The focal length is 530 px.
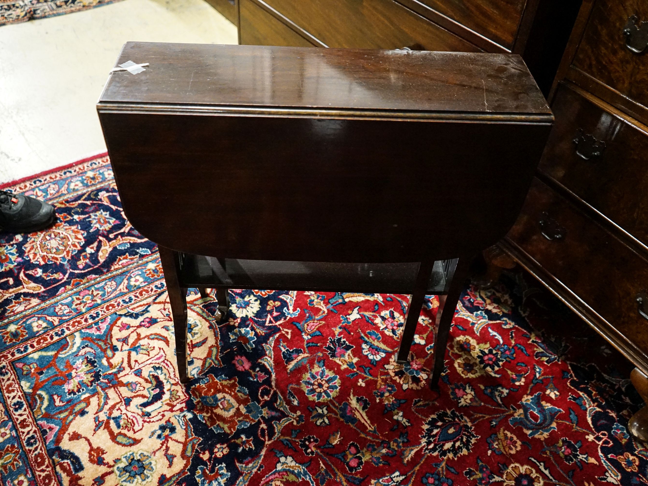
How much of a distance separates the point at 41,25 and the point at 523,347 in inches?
128

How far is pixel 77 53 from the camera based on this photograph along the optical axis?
116 inches

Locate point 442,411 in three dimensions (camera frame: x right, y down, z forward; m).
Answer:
(0.33, 0.47, 1.49)

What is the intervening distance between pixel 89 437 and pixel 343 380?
70cm

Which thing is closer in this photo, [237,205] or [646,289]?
[237,205]

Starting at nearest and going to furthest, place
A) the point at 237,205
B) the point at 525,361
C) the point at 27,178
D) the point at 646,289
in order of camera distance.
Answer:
the point at 237,205 < the point at 646,289 < the point at 525,361 < the point at 27,178

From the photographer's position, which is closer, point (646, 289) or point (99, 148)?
point (646, 289)

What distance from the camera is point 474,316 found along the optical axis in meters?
1.75

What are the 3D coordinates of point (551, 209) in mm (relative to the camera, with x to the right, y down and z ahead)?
(625, -93, 1463)

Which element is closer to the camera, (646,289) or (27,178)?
(646,289)

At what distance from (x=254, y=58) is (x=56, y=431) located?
3.56ft

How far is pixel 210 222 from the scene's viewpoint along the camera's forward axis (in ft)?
3.55

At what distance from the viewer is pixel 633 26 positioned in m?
1.08

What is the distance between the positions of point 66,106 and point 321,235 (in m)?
2.01

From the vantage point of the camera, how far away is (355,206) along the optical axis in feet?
3.48

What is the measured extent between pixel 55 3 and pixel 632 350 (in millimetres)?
3650

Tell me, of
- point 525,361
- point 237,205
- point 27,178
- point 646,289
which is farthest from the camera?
point 27,178

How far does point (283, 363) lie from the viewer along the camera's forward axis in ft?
5.18

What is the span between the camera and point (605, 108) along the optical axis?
1.20 m

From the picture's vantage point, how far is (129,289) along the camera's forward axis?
1758mm

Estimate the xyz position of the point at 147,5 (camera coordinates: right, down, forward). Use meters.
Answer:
(-1.17, -1.57, 3.49)

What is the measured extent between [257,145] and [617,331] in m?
1.09

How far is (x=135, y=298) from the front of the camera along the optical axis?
1.73 meters
